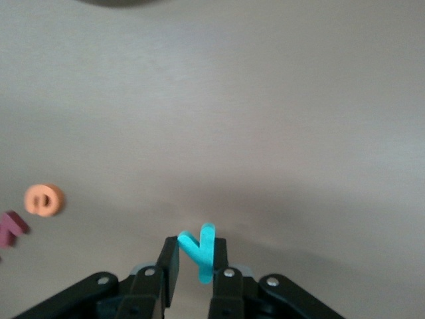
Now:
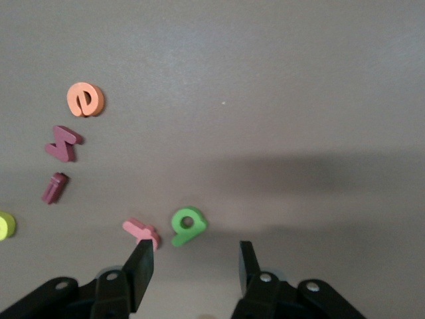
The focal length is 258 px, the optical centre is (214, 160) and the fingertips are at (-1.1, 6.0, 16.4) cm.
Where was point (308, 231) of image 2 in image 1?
out of view
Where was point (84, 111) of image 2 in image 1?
[38, 211]
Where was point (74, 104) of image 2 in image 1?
[29, 202]
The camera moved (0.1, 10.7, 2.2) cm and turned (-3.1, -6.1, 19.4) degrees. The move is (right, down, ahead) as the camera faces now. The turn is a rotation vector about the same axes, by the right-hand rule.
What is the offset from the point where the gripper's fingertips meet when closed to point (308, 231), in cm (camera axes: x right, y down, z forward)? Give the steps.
In image 1: out of view, so can't triangulate
Depth ≈ 20.3 cm
Right of the camera = (x − centre x) × depth / focal length = (308 − 214) × 20.3 / 258 = 7.4 cm
Down from the camera = (y − centre y) × depth / focal length = (231 − 160) × 20.3 / 258 = 5.6 cm
Offset = (right, down, depth) − fingertips = (7.4, 5.6, 20.3) − (-1.1, 6.0, 16.4) = (8.5, -0.4, 3.9) cm
Between the fingers? no
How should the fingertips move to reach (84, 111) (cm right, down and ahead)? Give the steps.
In image 1: (38, 211)
Lens distortion: small
Without the rotation = (38, 211) rotated by (3.1, 6.1, -19.4) degrees = (99, 241)
Shift in y = 241 − 111 = 130 px
Pixels from centre = 241 − 160 = 81 px
Depth = (focal length × move down − pixels from centre × move ahead) / shift = (258 × 10.7 − 81 × 2.2) / 130 = (2760.6 − 178.2) / 130 = 2582.4 / 130 = 19.9 cm
Right of the camera = (x − centre x) × depth / focal length = (84 − 214) × 19.9 / 258 = -10.0 cm
Down from the camera = (y − centre y) × depth / focal length = (111 − 160) × 19.9 / 258 = -3.8 cm
Offset = (right, down, depth) − fingertips = (-10.0, -3.8, 19.9) − (-1.1, 6.0, 16.4) = (-8.9, -9.8, 3.5) cm
Between the fingers? no
